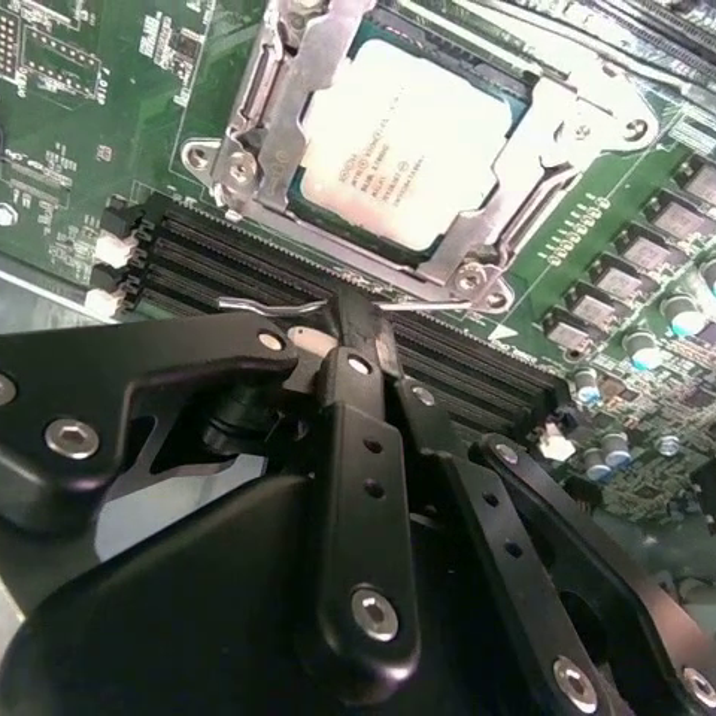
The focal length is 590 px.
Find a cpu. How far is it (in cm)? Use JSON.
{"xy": [412, 142], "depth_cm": 14.3}
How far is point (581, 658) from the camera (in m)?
0.072
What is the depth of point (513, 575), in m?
0.081
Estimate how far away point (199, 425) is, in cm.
11.0
